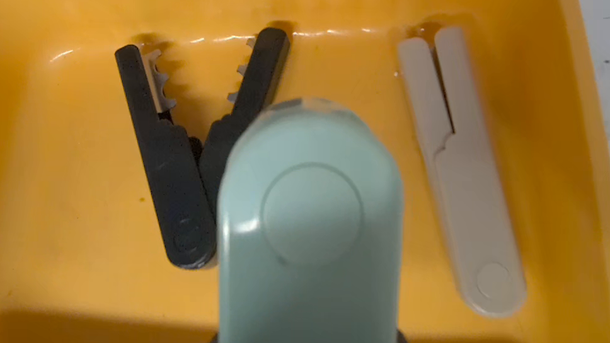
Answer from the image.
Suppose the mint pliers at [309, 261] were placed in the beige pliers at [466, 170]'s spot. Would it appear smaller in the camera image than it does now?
yes
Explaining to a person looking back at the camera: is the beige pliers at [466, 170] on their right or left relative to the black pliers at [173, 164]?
left
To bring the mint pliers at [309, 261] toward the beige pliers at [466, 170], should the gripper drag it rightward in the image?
yes
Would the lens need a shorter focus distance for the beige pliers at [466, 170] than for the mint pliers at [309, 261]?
no
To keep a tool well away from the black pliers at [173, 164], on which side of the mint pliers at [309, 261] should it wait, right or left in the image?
right
